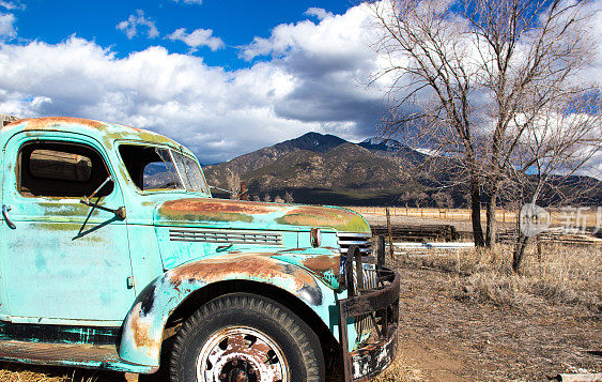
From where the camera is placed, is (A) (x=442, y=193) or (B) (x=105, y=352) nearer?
(B) (x=105, y=352)

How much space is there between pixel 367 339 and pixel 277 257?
1015mm

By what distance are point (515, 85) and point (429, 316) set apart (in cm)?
693

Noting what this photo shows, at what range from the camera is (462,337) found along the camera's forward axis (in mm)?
5712

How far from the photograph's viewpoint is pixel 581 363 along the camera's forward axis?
459 centimetres

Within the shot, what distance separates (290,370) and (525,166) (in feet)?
28.0

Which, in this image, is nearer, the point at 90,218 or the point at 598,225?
the point at 90,218

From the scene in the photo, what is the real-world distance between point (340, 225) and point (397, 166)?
33.7 ft

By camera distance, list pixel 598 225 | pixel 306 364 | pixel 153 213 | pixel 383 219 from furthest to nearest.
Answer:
pixel 383 219, pixel 598 225, pixel 153 213, pixel 306 364

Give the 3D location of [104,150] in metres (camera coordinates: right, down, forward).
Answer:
(-1.51, -0.30, 3.60)

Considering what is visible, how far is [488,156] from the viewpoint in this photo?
1027 cm

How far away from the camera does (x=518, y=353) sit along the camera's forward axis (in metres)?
5.00

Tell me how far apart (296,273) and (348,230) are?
79 centimetres

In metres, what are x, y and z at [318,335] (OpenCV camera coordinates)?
(0.13, 1.07, 3.25)

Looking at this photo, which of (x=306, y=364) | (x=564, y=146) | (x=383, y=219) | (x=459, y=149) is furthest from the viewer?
(x=383, y=219)

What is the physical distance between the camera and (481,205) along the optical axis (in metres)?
13.2

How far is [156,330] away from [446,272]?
9.05 m

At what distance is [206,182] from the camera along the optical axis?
15.6 feet

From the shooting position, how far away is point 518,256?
9.42 m

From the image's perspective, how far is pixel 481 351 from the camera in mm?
5139

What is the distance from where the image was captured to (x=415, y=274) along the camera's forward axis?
1063 centimetres

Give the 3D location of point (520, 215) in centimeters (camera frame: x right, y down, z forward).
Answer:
(467, 53, 927)
